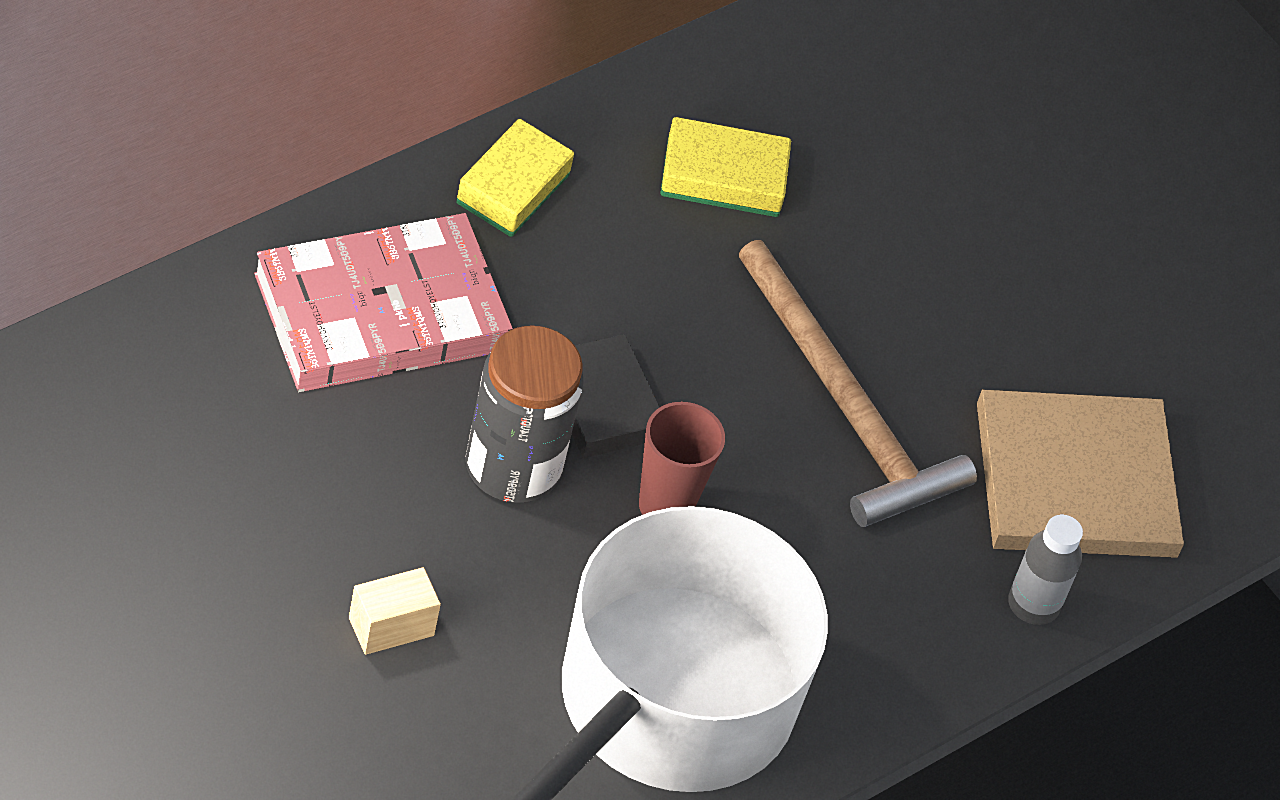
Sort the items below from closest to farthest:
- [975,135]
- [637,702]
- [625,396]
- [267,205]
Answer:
[637,702], [625,396], [975,135], [267,205]

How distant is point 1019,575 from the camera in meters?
3.47

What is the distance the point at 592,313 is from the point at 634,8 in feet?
3.55

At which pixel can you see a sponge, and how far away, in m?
[515,177], 3.643 m

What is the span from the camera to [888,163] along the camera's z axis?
12.336 feet

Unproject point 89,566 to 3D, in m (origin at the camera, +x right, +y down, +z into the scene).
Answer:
(-0.444, 0.134, 3.383)

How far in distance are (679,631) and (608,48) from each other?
1.30m

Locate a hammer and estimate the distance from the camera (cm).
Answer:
(855, 405), 356.6 cm

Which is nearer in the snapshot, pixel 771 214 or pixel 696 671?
pixel 696 671

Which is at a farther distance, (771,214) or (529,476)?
(771,214)

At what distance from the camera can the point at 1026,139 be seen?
380.2 cm

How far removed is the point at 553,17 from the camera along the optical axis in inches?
181.32

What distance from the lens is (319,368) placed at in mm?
3497

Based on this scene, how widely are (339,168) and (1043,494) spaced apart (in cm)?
115.6

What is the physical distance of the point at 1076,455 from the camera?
11.720ft

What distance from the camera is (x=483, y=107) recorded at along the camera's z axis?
451.5 cm

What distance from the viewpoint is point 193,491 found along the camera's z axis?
11.289 ft

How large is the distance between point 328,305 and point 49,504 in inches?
11.78

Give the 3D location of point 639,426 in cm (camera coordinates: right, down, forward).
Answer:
(0.0, 2.2, 351.9)
